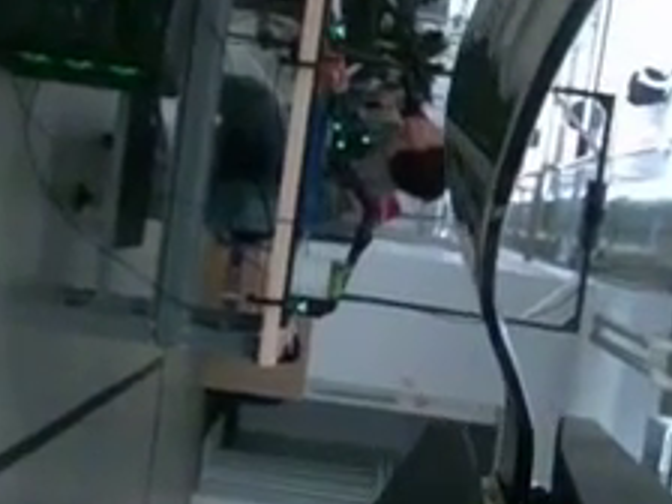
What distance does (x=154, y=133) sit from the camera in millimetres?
3505

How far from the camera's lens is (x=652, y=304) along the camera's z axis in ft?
15.06

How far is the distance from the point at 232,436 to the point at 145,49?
2.89 m

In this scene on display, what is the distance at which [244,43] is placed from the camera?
11.913 ft

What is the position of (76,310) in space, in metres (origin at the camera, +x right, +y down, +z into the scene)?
(-1.044, 0.241, 3.968)

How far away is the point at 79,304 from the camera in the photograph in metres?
3.99

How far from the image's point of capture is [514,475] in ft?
0.29

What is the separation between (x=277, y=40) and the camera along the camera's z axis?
3595 mm

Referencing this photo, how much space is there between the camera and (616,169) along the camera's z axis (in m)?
4.48

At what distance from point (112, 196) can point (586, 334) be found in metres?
2.42

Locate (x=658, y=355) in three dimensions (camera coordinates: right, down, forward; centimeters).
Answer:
(156.4, 50.2, 459.6)

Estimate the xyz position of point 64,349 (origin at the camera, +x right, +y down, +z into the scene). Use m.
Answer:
(-1.074, 0.392, 3.892)

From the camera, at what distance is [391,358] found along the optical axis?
4.61 m

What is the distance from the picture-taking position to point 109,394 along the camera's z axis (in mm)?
4278
